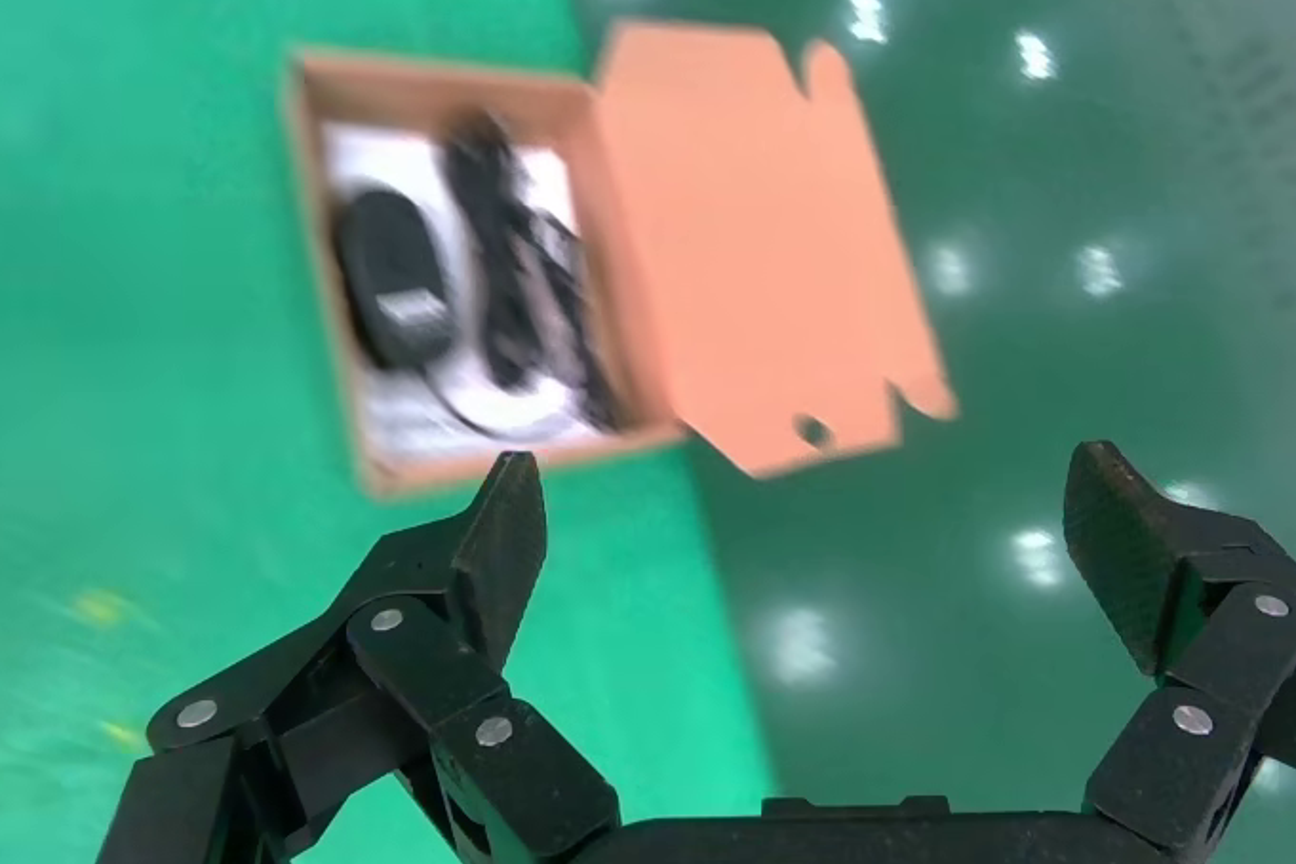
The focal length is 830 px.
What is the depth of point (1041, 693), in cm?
71.8
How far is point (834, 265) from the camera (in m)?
0.605
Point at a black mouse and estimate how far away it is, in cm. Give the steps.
Location: (400, 309)
Opposite edges: (370, 192), (417, 368)
Size in the image = sqrt((417 - 370)**2 + (368 - 192)**2) = 182 px
Real size ~ 10.6 cm
Distance from the camera = focal length * real size / size in the image = 830 * 10.6 / 182 = 48.3 cm
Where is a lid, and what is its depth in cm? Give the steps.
Location: (771, 261)
Opposite edges: (693, 27), (831, 457)
Size in the image = sqrt((831 - 693)**2 + (457 - 27)**2) = 452 px
Real size ~ 32.5 cm
Distance from the camera = focal length * real size / size in the image = 830 * 32.5 / 452 = 59.7 cm
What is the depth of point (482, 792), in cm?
7.5
